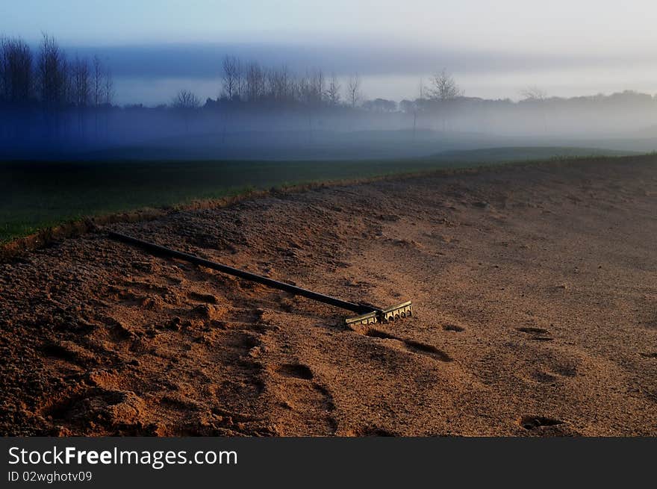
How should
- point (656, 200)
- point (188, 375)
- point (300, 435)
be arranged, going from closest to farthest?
point (300, 435) → point (188, 375) → point (656, 200)

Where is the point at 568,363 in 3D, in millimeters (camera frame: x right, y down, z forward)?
(2210, 1093, 5918)

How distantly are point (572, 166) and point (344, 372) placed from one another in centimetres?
1605

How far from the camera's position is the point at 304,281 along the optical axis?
8328 millimetres

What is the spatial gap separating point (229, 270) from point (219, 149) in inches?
2178

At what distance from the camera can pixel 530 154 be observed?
33.4 metres

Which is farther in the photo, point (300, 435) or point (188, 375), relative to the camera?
point (188, 375)

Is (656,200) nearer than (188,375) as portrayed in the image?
No

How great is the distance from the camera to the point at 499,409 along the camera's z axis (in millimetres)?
4891

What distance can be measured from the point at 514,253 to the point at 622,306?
2.98m

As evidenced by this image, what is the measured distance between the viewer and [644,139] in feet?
235

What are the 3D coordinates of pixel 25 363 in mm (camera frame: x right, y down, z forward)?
(-2359, 925, 5008)

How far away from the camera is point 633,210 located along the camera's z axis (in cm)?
1562

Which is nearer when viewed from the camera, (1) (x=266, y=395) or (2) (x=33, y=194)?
(1) (x=266, y=395)

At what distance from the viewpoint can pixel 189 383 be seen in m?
5.05

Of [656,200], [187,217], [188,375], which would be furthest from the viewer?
[656,200]

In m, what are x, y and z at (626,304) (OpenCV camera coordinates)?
(3.88, 0.79, 8.38)

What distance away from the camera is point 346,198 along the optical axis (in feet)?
42.7

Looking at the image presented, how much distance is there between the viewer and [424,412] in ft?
15.7

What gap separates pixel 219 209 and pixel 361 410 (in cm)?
662

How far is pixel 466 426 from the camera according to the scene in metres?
4.59

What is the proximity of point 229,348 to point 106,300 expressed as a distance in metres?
1.49
